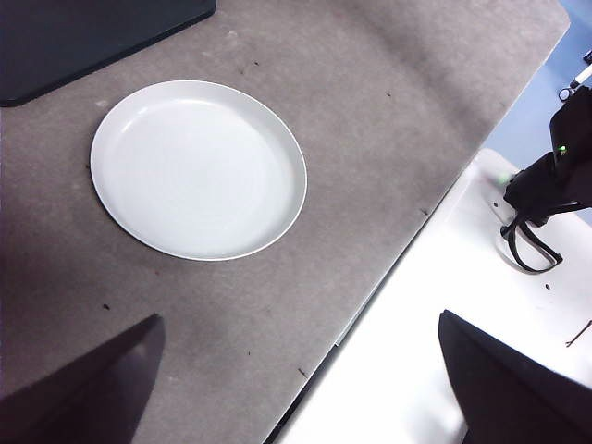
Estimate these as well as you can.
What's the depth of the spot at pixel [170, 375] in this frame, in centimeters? Maybe 31.0 centimeters.
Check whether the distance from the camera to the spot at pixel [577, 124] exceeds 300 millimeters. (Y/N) Y
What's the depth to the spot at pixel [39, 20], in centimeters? It's 39.8 centimeters away.
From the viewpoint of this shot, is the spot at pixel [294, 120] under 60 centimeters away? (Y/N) Y
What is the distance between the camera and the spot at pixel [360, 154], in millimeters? Maybe 465 millimeters.
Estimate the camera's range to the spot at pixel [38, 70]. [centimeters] It's roughly 37.4 centimeters from the lens.
